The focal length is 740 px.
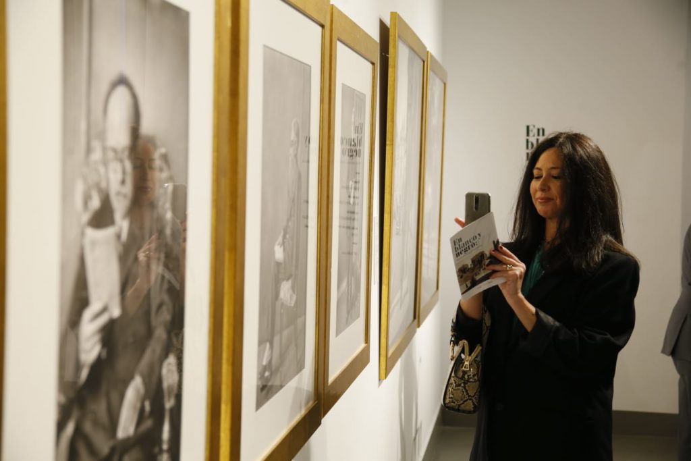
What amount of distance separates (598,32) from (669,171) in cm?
125

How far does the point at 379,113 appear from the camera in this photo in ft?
9.52

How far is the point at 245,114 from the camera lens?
4.38 feet

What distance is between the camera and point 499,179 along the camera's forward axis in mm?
6133

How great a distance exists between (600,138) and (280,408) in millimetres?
4984

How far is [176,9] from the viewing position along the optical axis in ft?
3.44

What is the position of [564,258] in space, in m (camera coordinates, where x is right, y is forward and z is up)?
(0.84, 2.82, -0.11)

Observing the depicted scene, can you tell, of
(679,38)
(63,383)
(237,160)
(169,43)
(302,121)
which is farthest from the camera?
(679,38)

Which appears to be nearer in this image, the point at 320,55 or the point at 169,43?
the point at 169,43

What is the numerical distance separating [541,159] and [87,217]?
7.80 feet

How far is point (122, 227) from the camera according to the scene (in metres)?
0.94

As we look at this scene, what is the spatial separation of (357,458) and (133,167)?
2.07m

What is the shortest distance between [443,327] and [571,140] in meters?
3.54

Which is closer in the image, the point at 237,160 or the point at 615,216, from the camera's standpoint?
the point at 237,160

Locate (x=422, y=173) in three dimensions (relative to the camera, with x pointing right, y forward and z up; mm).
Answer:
(410, 3908, 304)

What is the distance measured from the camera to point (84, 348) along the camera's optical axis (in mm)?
853

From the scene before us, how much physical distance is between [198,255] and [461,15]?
212 inches

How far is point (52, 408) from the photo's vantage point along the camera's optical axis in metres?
0.80

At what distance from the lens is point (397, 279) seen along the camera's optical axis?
3.18m

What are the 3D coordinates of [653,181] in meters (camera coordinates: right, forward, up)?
(2.47, 5.91, 0.39)

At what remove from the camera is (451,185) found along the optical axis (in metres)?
6.15

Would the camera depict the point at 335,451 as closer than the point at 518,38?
Yes

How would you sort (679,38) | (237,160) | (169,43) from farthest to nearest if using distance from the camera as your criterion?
(679,38), (237,160), (169,43)
